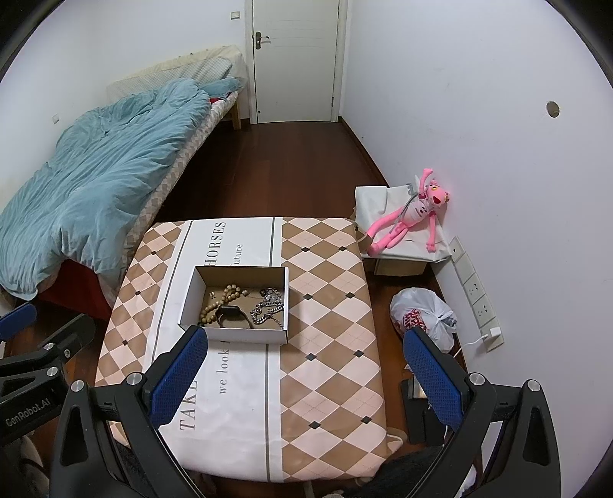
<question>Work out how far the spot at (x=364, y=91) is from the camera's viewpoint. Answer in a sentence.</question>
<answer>Looking through the camera, the spot at (x=364, y=91) is about 1437 millimeters away.</answer>
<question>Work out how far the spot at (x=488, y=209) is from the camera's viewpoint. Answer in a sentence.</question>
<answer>Looking through the camera, the spot at (x=488, y=209) is about 577 millimeters away.</answer>
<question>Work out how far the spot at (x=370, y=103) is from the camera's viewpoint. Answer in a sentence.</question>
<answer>Looking through the camera, the spot at (x=370, y=103) is about 1389 millimeters away.</answer>
